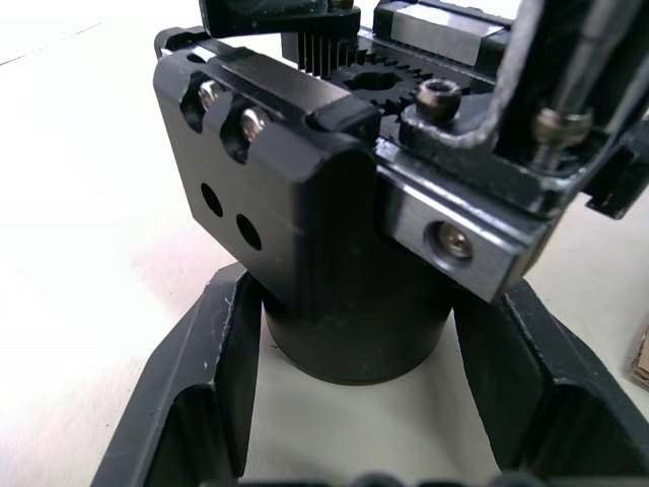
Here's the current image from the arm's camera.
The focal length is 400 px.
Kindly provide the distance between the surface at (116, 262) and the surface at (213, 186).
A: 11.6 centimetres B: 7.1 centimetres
B

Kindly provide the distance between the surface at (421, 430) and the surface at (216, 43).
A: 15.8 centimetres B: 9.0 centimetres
B

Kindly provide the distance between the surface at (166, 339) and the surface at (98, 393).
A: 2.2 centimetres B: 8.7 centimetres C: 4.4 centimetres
C

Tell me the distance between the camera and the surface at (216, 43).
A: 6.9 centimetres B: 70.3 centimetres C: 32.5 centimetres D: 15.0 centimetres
A

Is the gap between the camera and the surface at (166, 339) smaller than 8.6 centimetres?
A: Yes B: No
A

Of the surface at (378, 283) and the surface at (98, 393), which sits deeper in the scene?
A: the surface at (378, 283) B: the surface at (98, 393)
B

